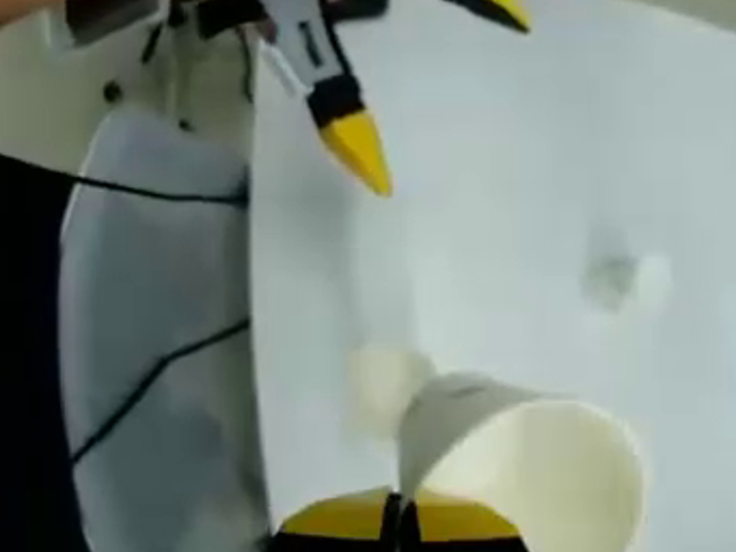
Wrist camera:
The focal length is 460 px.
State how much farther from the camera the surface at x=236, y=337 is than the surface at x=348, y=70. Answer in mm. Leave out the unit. 219
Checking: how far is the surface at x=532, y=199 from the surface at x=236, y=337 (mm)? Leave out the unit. 332
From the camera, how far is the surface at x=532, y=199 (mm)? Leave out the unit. 453
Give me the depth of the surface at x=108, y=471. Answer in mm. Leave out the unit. 283
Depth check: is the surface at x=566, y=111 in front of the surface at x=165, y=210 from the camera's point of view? No
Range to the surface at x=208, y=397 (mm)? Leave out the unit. 390
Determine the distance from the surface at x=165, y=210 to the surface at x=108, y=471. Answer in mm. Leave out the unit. 217
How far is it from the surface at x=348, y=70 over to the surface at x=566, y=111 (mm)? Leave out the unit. 366
